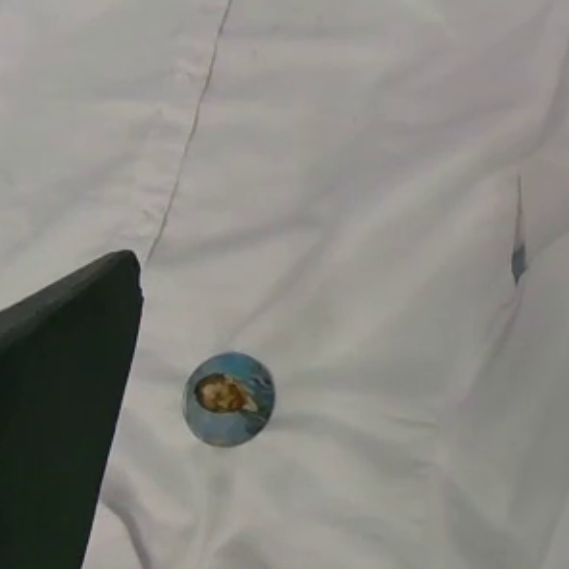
Depth-wise, which is further back, the garment or the thin round silvery-blue disc? Answer: The garment lies farther out.
For a two-finger grasp, how wide is the thin round silvery-blue disc? Answer: Roughly 4.3 centimetres.
